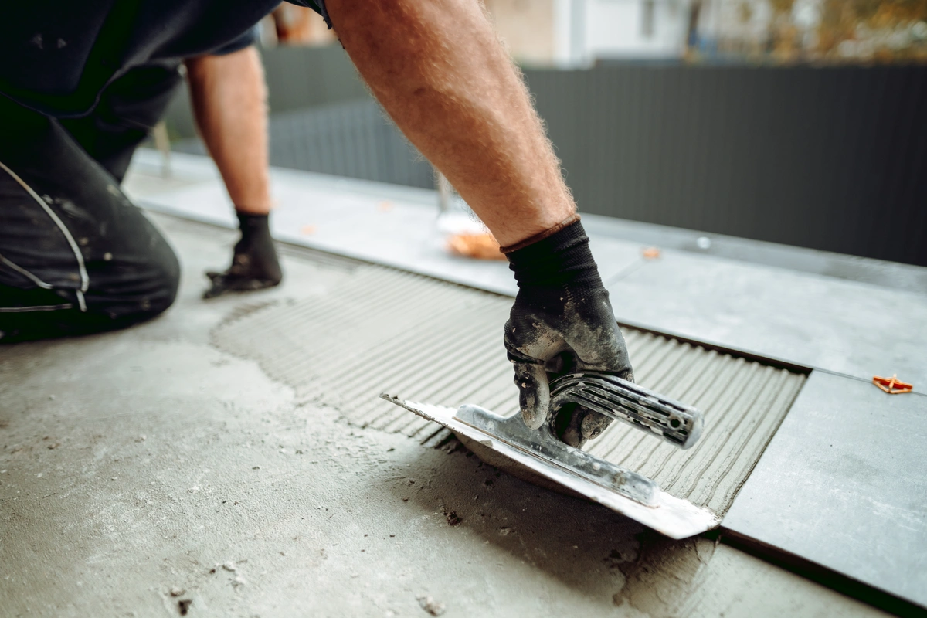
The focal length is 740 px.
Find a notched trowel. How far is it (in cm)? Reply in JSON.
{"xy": [583, 463], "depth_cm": 60.3}
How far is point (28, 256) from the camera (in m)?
0.851
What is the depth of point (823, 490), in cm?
61.1
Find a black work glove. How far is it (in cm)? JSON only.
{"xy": [561, 330], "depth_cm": 58.1}
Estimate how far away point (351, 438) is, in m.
0.714
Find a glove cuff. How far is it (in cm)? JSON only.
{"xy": [556, 260], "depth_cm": 56.4}
